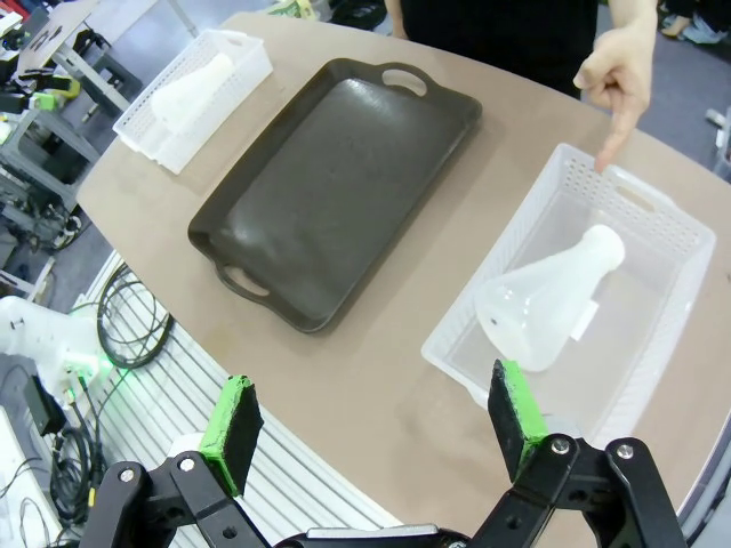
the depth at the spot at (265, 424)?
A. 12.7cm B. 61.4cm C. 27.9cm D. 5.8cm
B
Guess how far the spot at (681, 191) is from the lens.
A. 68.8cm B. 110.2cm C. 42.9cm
C
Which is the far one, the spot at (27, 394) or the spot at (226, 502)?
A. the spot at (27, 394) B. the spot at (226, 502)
A
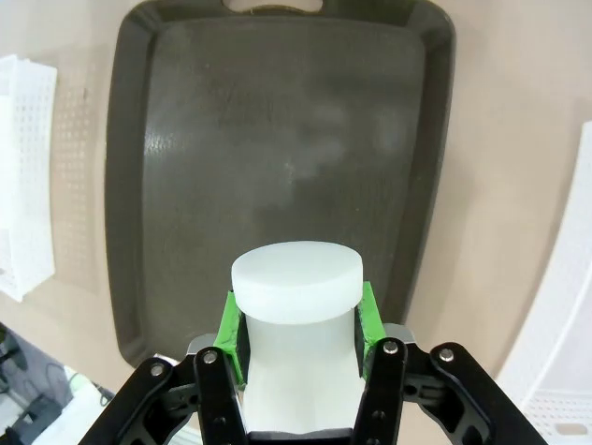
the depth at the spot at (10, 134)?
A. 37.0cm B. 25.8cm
B
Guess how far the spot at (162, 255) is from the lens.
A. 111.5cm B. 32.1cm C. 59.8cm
B
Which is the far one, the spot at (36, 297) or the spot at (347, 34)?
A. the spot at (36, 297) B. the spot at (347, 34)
A
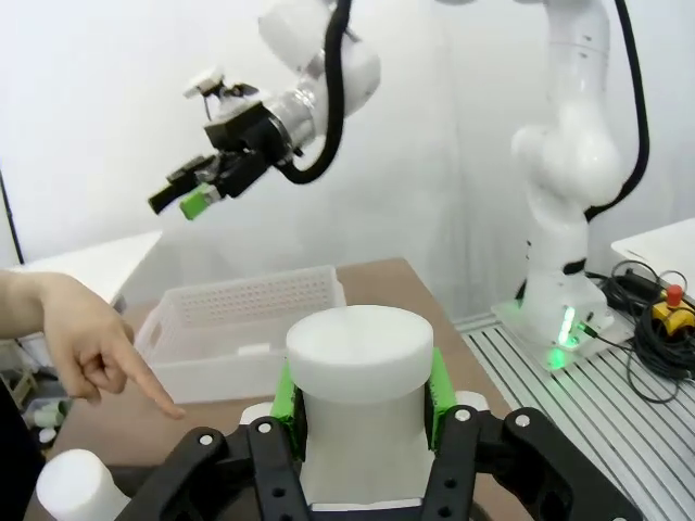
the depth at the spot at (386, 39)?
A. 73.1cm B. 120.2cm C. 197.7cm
B
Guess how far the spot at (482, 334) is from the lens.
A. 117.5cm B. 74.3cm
B
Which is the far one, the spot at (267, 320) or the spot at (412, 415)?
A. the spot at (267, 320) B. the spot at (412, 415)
A
